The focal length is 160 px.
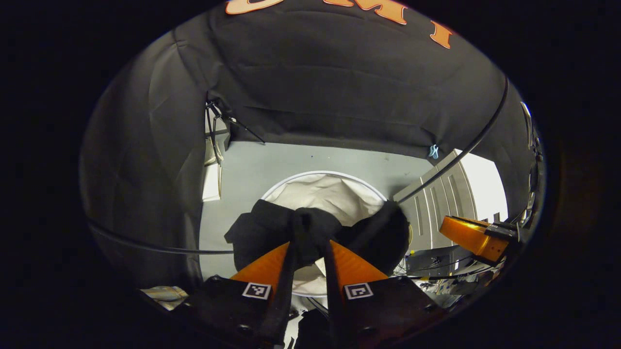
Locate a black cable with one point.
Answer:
(471,147)

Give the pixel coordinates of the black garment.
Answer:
(262, 228)

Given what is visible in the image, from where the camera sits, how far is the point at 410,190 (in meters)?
0.66

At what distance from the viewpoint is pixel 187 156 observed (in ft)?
2.09

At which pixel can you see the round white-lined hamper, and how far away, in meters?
(330,194), 0.540 meters

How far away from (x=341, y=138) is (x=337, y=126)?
0.396 feet

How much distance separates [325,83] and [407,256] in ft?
3.64

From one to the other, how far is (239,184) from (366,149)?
35.62 inches

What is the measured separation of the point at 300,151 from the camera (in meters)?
1.04

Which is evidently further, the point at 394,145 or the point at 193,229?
the point at 394,145

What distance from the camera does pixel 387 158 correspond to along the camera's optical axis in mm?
1065

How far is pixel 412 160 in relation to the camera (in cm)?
107.6

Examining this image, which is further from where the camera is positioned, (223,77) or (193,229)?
(193,229)

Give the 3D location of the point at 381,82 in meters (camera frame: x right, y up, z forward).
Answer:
(0.361, 0.545, 0.585)

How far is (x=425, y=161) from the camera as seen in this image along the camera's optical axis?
108.7cm

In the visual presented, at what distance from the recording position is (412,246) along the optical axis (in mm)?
578

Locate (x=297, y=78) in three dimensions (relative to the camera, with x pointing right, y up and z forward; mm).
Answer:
(-60, 547, 610)

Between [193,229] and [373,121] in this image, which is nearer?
[193,229]

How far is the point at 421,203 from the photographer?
0.60 meters

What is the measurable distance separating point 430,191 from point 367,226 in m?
0.44
